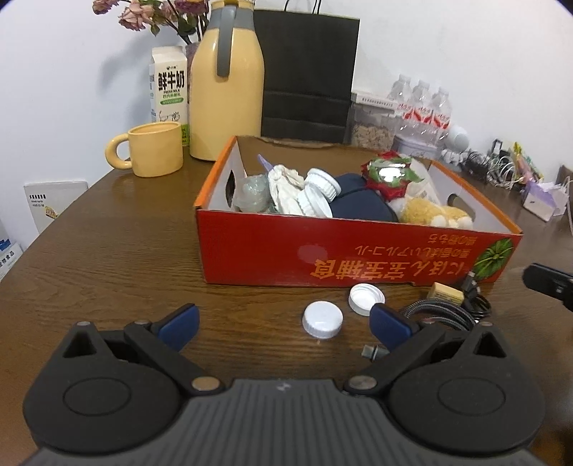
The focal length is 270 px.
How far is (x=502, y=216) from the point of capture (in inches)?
9.52

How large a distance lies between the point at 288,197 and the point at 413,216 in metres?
0.131

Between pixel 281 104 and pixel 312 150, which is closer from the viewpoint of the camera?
pixel 312 150

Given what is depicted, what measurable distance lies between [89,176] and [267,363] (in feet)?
3.063

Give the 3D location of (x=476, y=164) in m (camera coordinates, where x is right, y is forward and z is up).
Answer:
(0.582, 0.635, 0.227)

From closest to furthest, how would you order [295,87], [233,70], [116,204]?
[116,204], [233,70], [295,87]

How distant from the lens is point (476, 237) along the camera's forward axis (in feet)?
0.662

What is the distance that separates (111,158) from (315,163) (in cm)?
35.4

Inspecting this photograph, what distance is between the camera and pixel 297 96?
53.3 cm

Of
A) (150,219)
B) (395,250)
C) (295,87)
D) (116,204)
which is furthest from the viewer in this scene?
(295,87)

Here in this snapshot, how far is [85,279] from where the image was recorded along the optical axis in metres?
0.205

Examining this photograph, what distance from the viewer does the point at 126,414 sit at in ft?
0.136

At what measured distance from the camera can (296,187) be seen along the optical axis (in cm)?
27.0

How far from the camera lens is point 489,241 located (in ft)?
0.678

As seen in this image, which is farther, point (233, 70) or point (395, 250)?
point (233, 70)

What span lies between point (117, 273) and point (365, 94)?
0.558 metres

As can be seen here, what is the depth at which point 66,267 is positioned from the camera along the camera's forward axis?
211 mm

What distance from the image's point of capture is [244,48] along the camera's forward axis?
371mm

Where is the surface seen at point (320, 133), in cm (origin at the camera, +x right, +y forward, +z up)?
(8.2, 57.3, 24.2)

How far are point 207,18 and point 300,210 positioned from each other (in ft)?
1.774

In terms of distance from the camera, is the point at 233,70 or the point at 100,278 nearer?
the point at 100,278

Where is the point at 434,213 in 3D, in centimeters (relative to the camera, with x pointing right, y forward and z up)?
(15.4, 24.4, 2.7)

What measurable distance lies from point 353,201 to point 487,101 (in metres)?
0.773
